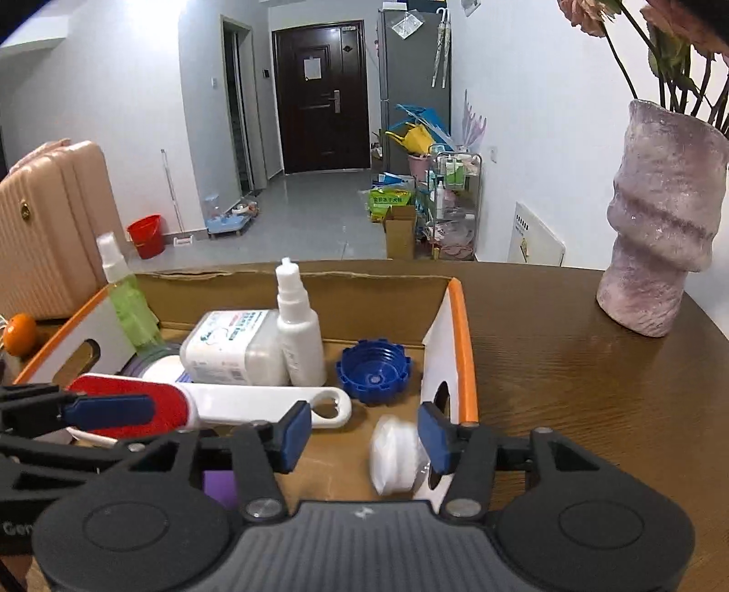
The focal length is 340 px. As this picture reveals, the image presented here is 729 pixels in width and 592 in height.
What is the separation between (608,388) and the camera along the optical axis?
0.773 ft

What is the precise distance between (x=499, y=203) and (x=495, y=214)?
86 mm

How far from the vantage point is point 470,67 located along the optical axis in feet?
5.059

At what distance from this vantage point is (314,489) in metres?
0.190

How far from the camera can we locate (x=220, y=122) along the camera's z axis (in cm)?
250.3

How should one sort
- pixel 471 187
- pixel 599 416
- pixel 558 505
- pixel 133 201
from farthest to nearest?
1. pixel 133 201
2. pixel 471 187
3. pixel 599 416
4. pixel 558 505

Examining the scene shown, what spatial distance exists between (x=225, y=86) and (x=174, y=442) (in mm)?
3571

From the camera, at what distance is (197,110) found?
81.75 inches

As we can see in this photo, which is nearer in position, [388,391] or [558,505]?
[558,505]

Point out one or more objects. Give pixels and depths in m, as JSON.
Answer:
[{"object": "box", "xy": [464, 337], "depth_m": 0.189}]

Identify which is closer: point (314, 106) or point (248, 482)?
point (248, 482)

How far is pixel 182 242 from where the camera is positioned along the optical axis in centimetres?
256.5

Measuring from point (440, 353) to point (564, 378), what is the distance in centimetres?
12.6

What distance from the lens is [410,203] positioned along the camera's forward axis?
2388mm

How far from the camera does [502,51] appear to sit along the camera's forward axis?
1037 mm

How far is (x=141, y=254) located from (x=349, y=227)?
177.2 centimetres

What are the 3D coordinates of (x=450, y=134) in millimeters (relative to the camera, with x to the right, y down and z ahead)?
(664, -1494, 2274)

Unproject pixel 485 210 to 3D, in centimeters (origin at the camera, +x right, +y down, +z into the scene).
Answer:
(62.5, -60.7, 162.5)
